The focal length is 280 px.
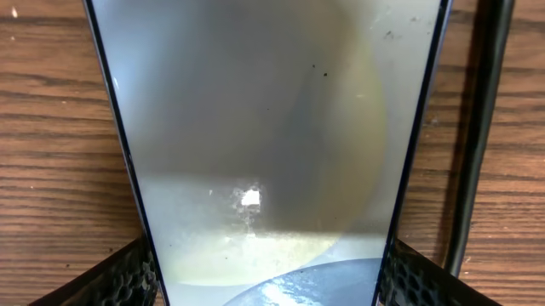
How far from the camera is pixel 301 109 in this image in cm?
6.6

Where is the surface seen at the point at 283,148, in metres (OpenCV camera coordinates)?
(0.003, -0.001, 0.070)

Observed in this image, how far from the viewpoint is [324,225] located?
8.0cm

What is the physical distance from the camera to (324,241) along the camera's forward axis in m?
0.082

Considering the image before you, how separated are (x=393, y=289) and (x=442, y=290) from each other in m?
0.025

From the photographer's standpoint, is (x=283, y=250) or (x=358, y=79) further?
(x=283, y=250)

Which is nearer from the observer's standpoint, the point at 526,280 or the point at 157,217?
the point at 157,217

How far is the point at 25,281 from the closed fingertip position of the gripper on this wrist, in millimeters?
99

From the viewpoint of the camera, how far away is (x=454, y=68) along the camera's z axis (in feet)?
0.226

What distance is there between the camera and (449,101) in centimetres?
7.3

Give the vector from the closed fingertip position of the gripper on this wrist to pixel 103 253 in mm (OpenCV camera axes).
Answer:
(-61, 3, 5)

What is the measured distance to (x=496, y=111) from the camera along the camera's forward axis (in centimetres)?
7.4

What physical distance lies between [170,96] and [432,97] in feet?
0.218

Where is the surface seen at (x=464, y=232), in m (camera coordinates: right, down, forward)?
(0.061, 0.025, 0.087)

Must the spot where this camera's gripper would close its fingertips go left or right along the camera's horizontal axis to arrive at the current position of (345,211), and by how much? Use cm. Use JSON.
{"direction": "right", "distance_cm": 2.1}

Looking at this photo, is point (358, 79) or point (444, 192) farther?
point (444, 192)

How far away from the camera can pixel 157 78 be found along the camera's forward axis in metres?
0.064

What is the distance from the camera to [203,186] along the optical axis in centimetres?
7.5

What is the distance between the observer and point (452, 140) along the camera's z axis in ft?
0.253

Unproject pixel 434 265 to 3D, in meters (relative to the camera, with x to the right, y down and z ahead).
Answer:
(0.042, 0.029, 0.072)

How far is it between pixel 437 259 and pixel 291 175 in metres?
0.066

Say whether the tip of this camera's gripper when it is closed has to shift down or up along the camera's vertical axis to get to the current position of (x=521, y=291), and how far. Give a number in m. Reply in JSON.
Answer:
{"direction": "down", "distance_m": 0.018}

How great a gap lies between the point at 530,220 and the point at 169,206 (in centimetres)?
11.3

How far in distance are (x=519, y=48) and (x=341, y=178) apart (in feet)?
0.175
